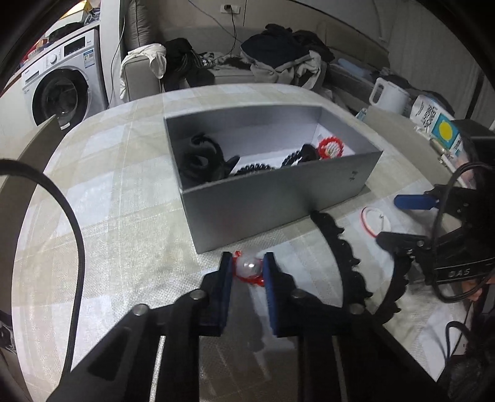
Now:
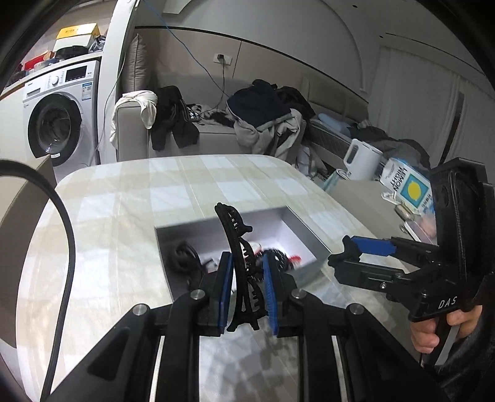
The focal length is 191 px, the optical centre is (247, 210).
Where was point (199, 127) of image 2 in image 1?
[214, 72]
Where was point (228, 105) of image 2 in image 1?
[242, 49]
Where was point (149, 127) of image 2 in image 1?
[160, 76]
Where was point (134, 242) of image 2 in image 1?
[144, 159]
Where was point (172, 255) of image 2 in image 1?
[188, 148]
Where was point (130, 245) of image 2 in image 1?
[139, 163]
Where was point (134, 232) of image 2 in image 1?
[145, 151]
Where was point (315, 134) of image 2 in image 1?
[336, 78]
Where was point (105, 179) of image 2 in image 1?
[115, 117]
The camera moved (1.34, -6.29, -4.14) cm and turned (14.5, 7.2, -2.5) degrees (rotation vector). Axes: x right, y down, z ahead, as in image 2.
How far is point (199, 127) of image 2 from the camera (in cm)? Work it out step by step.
Match in image 1: (214, 72)
Lens distortion: too large to triangulate
Estimated depth ≈ 109.9 cm
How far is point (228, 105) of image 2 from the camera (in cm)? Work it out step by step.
Match in image 1: (242, 49)
Lens distortion: too large to triangulate
Estimated depth ≈ 122.8 cm
